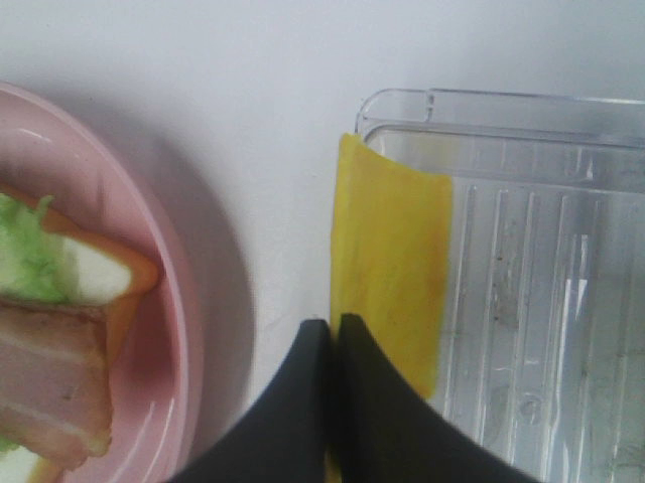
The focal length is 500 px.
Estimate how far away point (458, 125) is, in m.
0.143
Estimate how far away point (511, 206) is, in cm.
18.2
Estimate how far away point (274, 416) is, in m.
0.078
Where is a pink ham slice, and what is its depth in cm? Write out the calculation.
Pixel: (54, 387)
Edge pixels: (55, 306), (55, 463)
Size in the image = 463 - 306 = 157 px
Physical size: about 5.1 cm
Distance = focal length * physical size / size in the image = 500 * 5.1 / 157 = 16.2 cm
